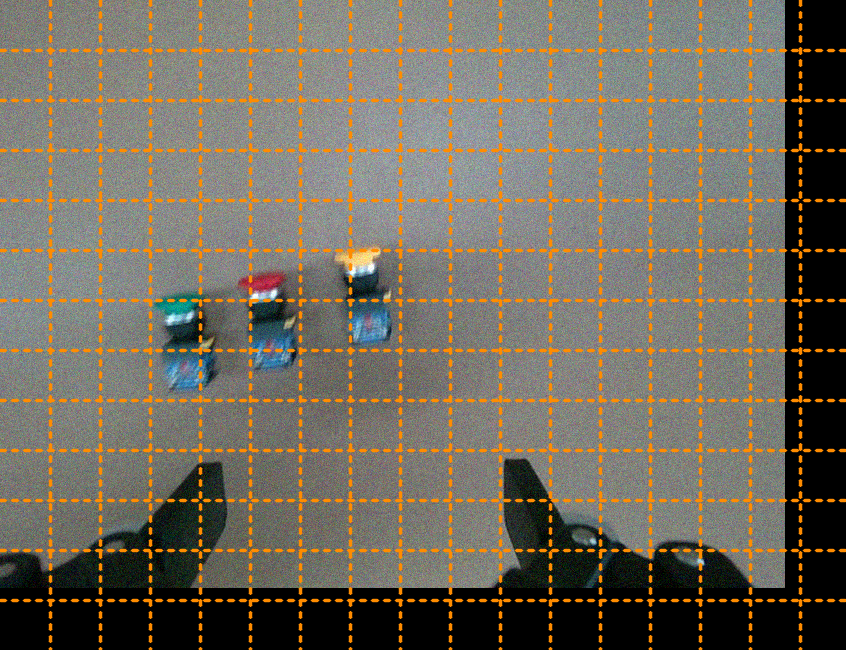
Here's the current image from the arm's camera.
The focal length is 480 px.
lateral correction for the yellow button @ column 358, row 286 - 1.7 centimetres left.
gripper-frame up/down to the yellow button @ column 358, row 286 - 4.1 centimetres up.
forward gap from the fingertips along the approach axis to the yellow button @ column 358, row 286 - 24.0 centimetres.
